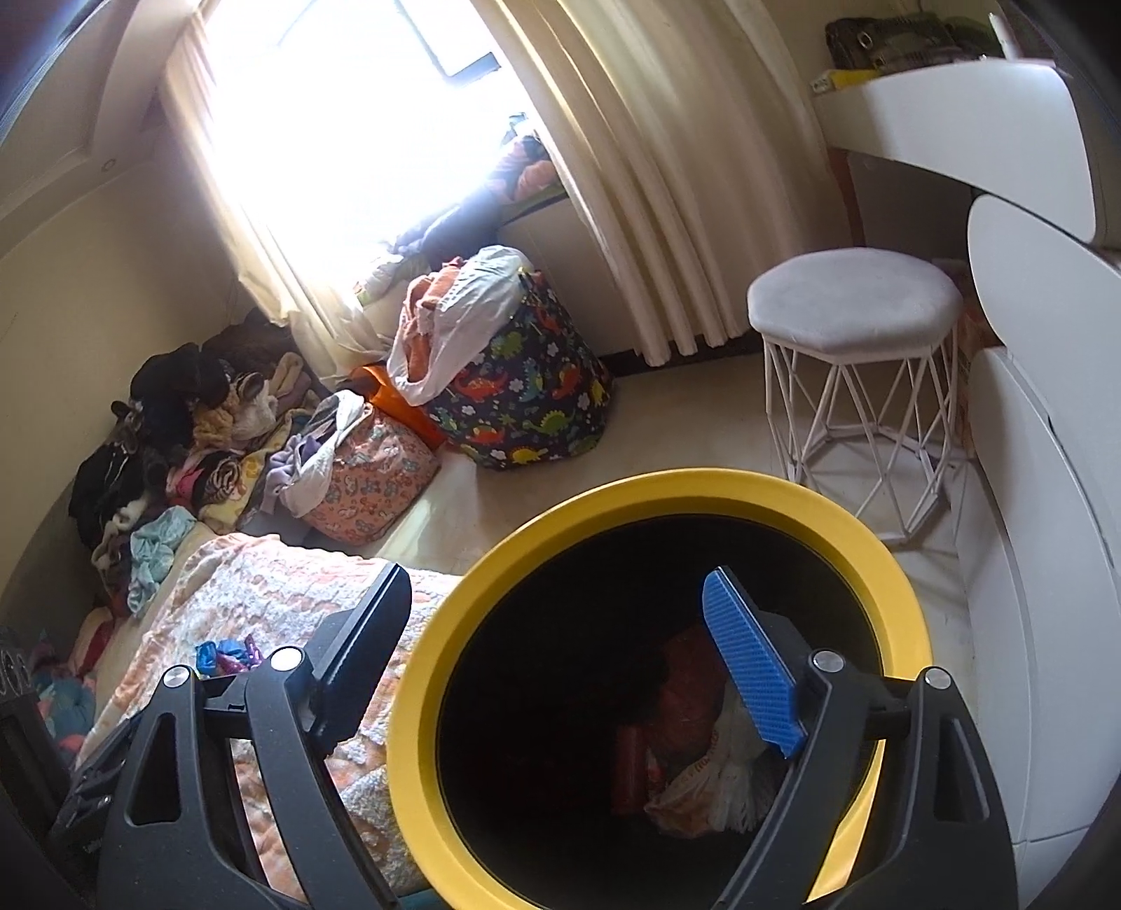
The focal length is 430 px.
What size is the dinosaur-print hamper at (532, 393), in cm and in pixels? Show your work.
Real span ~ 49.3 cm
Opposite edges: (481, 464), (577, 333)
Span in the image = sqrt((577 - 481)**2 + (464 - 333)**2) = 162 px
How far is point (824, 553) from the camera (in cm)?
18.2
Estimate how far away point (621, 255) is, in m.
0.999
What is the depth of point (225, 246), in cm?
136.1
